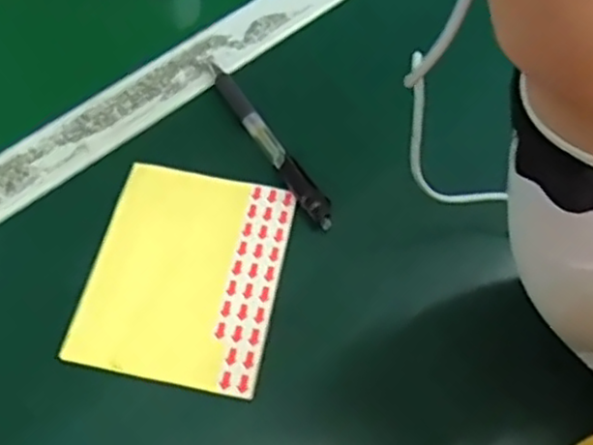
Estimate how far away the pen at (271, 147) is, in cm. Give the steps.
Edges: (209, 66), (332, 221)
Real size across the line of sight ≈ 12.2 cm
Size in the image = sqrt((332 - 209)^2 + (221 - 66)^2) = 198 px
Focal length ≈ 700 px
Depth = focal length * real size / size in the image = 700 * 12.2 / 198 = 43.1 cm
